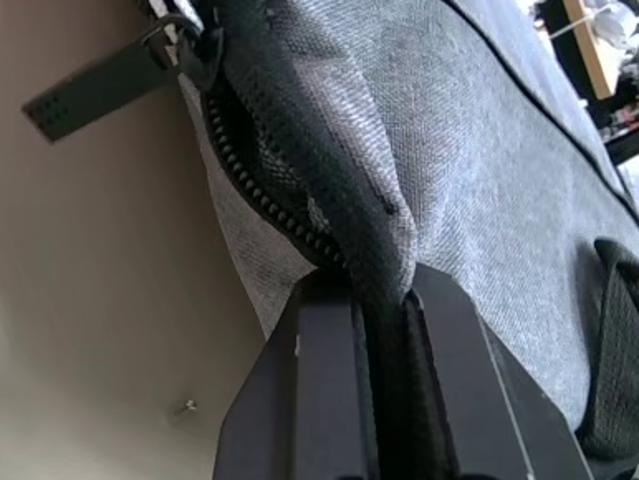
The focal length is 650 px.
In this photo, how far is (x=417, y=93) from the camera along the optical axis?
0.12m

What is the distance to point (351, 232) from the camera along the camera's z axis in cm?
7.9

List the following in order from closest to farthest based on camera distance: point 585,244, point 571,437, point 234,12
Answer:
point 571,437
point 234,12
point 585,244

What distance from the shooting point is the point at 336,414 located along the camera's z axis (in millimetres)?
63

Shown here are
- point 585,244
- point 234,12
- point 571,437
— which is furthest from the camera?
point 585,244

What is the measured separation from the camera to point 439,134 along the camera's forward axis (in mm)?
120

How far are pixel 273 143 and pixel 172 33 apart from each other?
0.070ft

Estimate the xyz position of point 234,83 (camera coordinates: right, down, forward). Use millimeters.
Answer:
(-12, -21, 88)

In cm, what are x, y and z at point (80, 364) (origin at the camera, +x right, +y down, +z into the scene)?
(-4.3, 2.3, 11.7)

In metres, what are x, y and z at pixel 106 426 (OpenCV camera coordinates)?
(-0.039, 0.034, 0.119)

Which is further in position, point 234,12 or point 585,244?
point 585,244

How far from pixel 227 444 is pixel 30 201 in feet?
0.24

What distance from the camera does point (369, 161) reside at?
0.08m

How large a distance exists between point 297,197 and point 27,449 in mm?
63

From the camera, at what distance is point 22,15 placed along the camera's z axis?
12.7cm

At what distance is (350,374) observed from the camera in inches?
2.62

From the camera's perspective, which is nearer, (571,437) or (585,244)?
(571,437)

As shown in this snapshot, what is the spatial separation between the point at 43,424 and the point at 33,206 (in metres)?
0.04

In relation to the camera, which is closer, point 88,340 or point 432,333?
point 432,333

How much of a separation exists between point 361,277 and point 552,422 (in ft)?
0.08

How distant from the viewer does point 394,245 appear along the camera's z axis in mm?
79

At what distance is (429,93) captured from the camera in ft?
0.40
